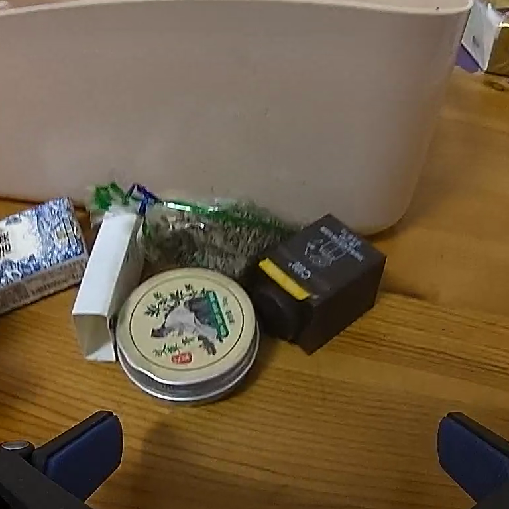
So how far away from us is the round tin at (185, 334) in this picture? That's 7.0 inches.
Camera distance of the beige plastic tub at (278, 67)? Around 6.2 inches.
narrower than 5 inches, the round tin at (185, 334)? yes
